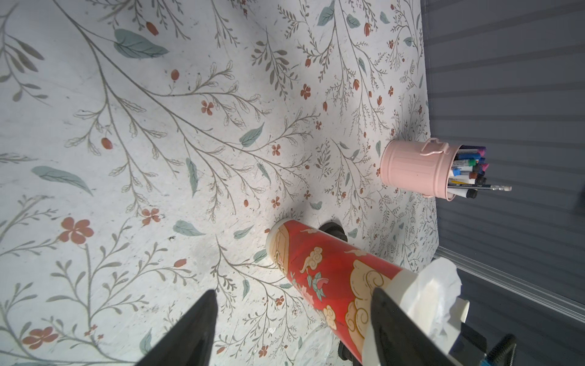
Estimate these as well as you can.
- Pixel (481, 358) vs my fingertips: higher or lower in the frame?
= lower
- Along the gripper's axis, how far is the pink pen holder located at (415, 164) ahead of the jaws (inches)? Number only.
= 10.8
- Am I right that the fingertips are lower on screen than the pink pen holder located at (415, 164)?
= yes
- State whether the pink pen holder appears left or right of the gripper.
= right
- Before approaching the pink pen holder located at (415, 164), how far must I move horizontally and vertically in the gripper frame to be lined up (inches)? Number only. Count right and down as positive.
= (8.6, 1.9)
